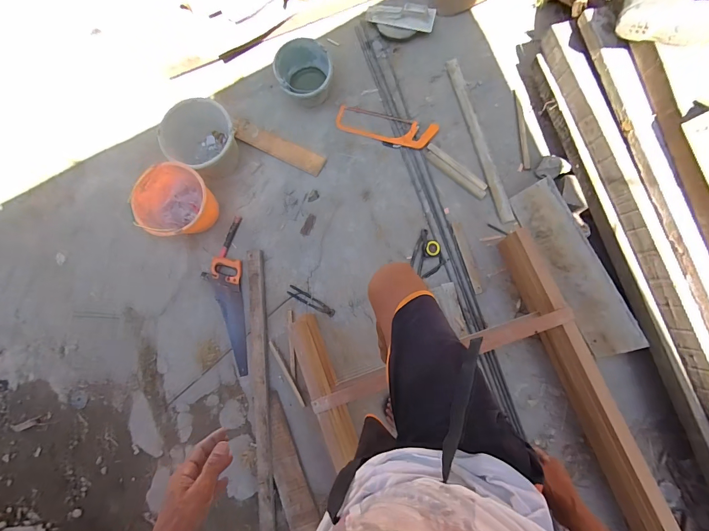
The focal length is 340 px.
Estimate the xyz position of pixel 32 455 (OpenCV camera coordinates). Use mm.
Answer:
(-1337, 789, 1404)

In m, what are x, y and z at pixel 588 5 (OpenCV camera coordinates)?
(0.735, -0.818, 1.062)

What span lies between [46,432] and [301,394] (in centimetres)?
111.5

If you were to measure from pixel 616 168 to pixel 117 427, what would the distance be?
2.116 meters

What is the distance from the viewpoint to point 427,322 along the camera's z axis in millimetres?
567

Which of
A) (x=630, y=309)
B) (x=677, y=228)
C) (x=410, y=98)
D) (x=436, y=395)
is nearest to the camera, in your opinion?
(x=436, y=395)

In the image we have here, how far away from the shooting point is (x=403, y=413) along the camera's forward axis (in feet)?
1.893

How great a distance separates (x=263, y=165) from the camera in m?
1.463

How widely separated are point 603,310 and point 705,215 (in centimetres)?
40.2

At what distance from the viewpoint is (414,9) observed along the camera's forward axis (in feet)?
4.329

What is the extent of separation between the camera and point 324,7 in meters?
1.414

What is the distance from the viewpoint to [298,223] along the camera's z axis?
4.689 feet

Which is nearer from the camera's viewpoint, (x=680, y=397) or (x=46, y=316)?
(x=680, y=397)

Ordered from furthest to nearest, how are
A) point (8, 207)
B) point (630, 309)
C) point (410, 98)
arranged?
point (8, 207) > point (410, 98) > point (630, 309)

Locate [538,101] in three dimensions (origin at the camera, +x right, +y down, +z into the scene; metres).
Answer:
(0.711, -0.635, 1.306)

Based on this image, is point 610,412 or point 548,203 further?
point 548,203

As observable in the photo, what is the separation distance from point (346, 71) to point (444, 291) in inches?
40.06

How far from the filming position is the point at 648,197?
3.350ft

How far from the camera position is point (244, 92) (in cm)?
147.8

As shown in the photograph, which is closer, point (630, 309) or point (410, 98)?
point (630, 309)

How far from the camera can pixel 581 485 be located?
1181 millimetres

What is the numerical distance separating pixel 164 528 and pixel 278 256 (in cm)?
109.8

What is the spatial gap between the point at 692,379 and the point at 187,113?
1950 mm
